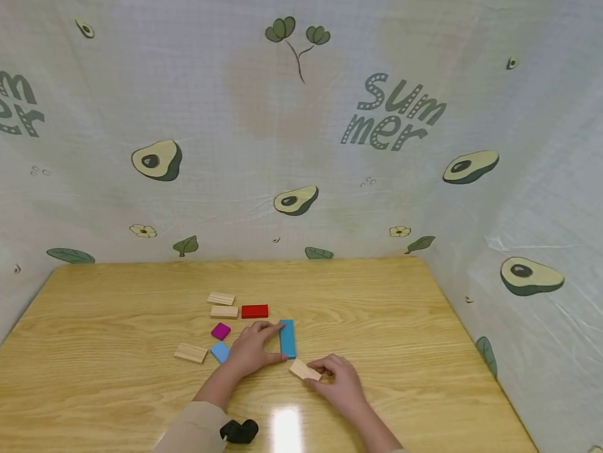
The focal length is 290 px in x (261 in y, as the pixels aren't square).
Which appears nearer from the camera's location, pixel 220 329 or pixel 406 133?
pixel 406 133

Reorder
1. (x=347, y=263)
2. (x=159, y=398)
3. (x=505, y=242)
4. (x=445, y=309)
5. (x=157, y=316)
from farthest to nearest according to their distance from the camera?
(x=347, y=263) → (x=445, y=309) → (x=157, y=316) → (x=505, y=242) → (x=159, y=398)

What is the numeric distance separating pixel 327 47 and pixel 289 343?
23.06 inches

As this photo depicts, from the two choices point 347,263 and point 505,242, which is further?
point 347,263

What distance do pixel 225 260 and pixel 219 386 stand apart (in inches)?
15.57

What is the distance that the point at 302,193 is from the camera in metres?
0.599

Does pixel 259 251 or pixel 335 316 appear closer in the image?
pixel 335 316

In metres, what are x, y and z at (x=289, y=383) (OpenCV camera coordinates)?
(-0.025, 0.337, 0.558)

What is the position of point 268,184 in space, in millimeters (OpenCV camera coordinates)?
(-67, -94, 580)

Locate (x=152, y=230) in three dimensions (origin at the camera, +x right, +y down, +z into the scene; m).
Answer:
(-0.344, 0.009, 0.649)

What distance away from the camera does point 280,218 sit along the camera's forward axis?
2.176ft

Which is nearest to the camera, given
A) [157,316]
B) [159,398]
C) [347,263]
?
[159,398]

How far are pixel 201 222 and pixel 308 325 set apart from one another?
1.173ft

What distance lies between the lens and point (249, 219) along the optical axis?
65.7 centimetres

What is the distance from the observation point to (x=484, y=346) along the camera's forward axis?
0.634 metres

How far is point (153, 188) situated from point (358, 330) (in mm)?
552

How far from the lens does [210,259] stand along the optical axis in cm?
78.4

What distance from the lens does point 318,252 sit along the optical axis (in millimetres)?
799

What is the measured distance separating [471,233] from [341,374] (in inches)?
17.00

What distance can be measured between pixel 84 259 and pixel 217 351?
458mm

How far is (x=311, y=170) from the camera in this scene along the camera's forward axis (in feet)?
1.833

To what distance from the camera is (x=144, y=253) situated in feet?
2.383

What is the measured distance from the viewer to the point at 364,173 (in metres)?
0.584
